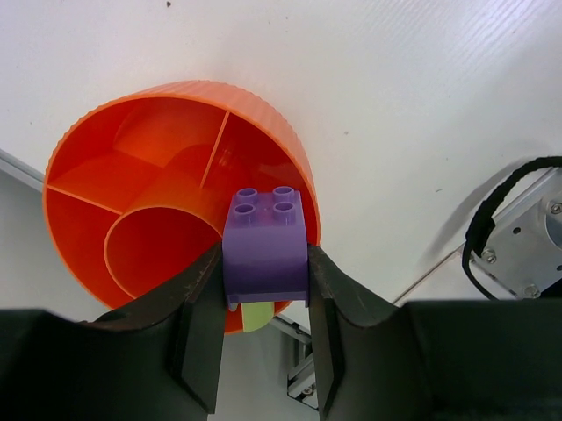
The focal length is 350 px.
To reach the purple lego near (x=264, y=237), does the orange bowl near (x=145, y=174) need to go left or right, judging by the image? Right.
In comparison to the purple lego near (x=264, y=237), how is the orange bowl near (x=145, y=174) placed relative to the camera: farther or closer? Farther.
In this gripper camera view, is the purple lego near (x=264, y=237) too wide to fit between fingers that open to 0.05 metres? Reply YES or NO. NO.
